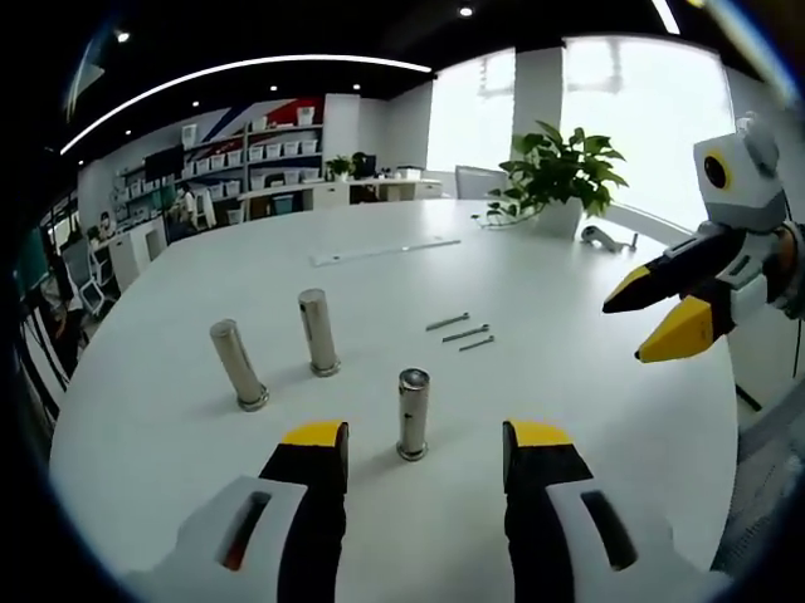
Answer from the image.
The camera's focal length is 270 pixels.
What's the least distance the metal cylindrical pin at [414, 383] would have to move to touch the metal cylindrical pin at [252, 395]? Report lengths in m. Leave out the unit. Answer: 0.099
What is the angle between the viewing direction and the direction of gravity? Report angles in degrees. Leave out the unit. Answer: 61
